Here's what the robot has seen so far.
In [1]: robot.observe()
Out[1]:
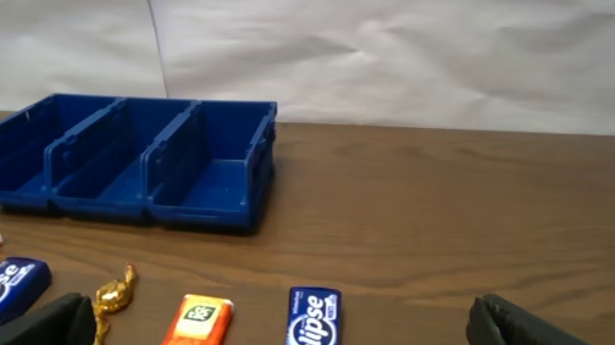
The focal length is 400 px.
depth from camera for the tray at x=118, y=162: 47.0 cm
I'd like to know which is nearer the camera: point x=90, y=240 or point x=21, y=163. point x=90, y=240
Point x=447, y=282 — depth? 34.0 cm
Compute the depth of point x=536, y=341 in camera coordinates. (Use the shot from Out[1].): 7.8 cm
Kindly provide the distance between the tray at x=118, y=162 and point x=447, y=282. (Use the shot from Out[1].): 38.2 cm
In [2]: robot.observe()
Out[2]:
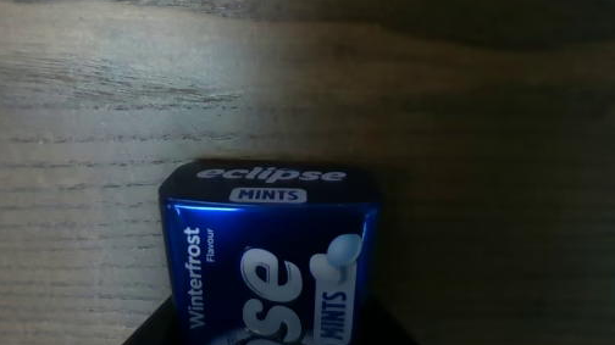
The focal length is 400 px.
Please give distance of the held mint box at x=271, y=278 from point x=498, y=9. 7.0 cm
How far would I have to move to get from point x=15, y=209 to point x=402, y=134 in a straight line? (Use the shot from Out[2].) 9.2 cm
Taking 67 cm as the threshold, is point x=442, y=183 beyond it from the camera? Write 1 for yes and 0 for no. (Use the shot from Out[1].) 0
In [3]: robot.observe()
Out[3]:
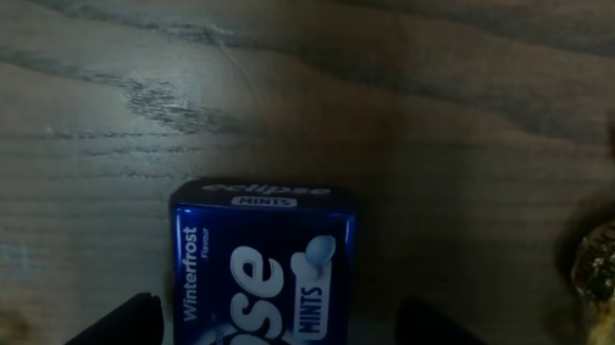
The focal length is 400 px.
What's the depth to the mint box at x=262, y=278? 8.1 cm
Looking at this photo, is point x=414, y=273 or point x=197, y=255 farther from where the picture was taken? point x=414, y=273
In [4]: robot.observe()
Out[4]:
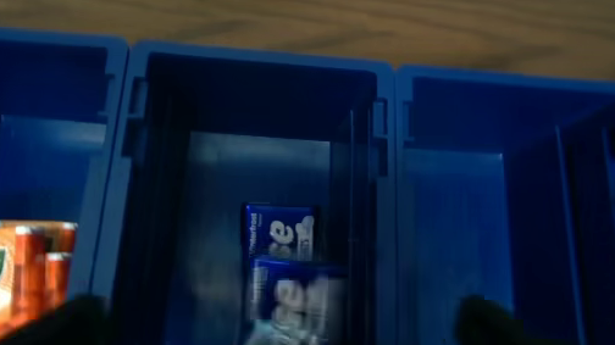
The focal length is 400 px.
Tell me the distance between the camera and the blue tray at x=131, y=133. 14.0 cm
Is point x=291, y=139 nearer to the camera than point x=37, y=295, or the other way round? point x=37, y=295
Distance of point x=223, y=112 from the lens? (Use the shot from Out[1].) 47.9 cm
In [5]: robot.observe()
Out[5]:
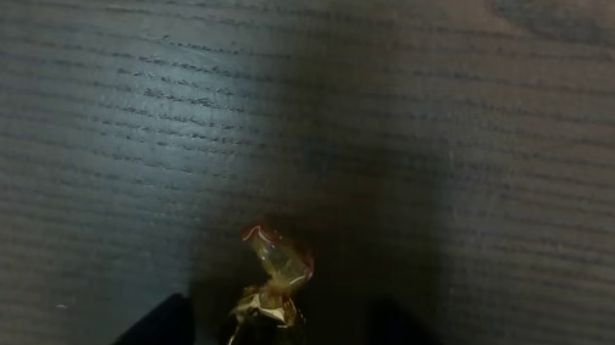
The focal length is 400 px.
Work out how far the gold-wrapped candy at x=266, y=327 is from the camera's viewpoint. 8.9 cm
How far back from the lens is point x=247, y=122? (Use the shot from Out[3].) 9.9 cm
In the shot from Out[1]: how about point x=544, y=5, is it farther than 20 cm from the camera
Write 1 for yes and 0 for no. 1
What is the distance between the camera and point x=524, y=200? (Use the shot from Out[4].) 21.8 cm
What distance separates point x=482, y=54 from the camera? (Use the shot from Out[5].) 9.8 cm
